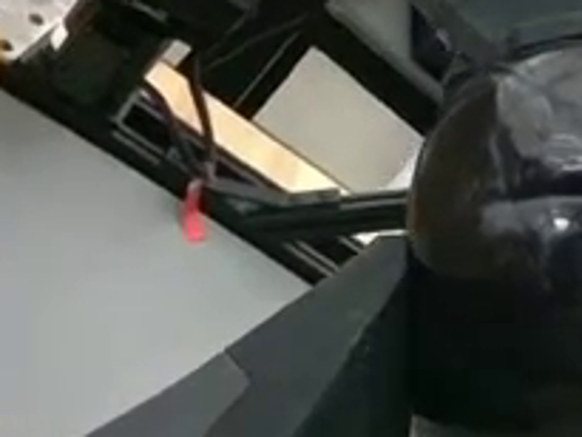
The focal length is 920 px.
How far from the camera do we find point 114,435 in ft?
0.225

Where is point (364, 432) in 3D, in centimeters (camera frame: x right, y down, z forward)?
(0.7, 1.9, 8.4)

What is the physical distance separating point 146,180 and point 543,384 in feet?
1.673

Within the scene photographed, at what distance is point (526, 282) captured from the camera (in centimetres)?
8.9

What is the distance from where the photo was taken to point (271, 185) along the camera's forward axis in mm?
658

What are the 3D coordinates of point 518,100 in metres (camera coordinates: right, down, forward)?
(0.024, -0.012, 0.095)

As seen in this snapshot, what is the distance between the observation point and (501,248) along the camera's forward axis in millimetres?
90

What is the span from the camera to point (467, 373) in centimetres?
9.4

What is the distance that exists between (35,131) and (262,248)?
14.7 centimetres

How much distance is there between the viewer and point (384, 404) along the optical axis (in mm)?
90

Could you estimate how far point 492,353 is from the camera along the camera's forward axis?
3.61 inches

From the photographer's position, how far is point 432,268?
9.6cm

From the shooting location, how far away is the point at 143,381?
1.504 feet

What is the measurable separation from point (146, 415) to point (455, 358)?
1.39 inches

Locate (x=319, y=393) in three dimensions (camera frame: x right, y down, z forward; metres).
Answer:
(0.003, 0.013, 0.072)

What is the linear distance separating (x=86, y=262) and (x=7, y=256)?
41 mm
